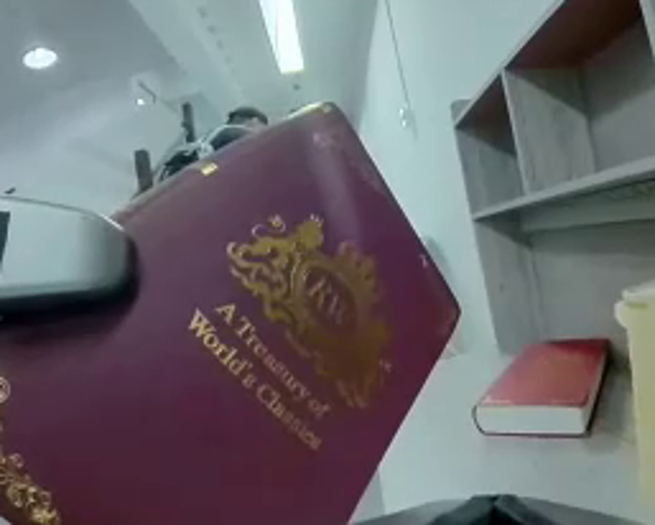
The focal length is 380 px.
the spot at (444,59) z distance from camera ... 1124 mm
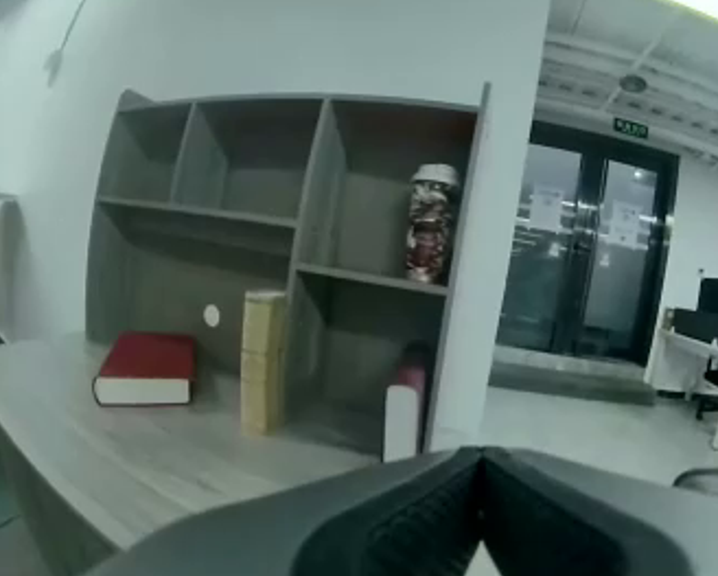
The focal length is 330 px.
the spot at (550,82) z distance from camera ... 2203 mm
